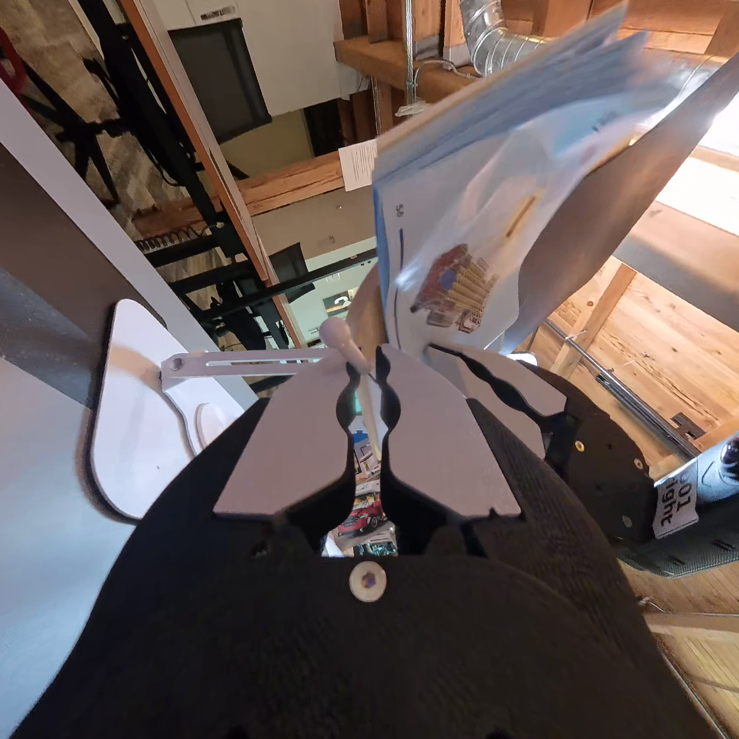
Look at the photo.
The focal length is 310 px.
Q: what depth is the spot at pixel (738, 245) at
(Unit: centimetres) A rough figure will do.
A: 141
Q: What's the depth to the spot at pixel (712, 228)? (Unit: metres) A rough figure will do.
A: 1.51
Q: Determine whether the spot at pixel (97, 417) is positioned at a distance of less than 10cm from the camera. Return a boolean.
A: False
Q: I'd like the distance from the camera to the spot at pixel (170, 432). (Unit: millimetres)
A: 223
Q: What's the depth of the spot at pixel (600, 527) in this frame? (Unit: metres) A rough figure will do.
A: 0.16
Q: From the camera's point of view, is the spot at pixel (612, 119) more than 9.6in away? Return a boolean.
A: False
